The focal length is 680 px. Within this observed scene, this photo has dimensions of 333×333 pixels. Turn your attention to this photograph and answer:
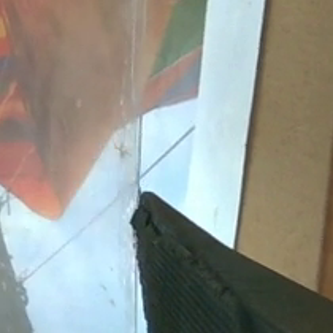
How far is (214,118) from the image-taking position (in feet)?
0.646

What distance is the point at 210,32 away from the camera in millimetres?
192

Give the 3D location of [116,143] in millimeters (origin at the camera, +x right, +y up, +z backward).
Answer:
(-16, 7, -215)

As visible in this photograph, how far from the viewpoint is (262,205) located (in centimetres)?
19.6

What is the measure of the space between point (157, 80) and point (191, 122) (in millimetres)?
16

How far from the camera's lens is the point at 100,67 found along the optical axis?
0.211m

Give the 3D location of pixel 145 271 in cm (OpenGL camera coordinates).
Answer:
(-0.5, -2.0, -13.6)

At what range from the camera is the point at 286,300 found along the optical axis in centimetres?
9.3

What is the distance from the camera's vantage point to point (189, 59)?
0.646 feet

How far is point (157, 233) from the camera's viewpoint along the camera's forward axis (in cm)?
12.4

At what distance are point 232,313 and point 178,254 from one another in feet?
0.078

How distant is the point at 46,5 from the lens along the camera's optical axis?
0.216 metres

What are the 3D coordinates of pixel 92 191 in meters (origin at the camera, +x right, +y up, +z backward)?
(-0.024, -0.008, -0.222)

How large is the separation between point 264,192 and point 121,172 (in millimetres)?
45

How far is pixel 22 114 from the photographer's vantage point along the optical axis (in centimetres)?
23.1
